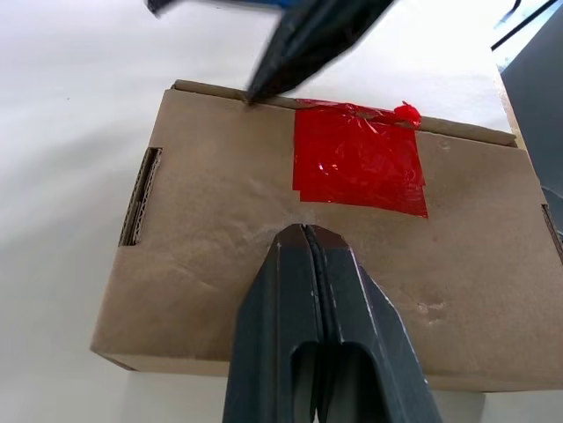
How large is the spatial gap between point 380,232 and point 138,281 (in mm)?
69

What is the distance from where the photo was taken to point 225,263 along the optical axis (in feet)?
0.31

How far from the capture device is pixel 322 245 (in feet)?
0.28

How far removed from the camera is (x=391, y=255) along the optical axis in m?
0.10

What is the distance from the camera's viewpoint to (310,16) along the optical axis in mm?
117

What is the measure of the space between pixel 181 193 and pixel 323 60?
73mm

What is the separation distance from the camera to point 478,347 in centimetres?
9.3

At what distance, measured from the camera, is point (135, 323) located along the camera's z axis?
83 mm

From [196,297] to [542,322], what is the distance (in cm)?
9.9

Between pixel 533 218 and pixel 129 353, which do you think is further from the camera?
pixel 533 218

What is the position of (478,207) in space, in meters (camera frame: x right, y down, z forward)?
(0.065, -0.002, 0.115)

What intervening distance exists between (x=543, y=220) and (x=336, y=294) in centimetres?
9.9

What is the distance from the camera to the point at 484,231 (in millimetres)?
111

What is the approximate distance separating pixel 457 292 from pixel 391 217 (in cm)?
2.9

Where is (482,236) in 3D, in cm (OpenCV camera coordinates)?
(6.4, 0.8, 11.0)

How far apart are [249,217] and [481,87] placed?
212mm

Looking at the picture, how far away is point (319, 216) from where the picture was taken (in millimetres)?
104

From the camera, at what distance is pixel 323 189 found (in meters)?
0.11

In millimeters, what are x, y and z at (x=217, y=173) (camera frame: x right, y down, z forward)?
(-20, -12, 108)

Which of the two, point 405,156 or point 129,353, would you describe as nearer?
point 129,353
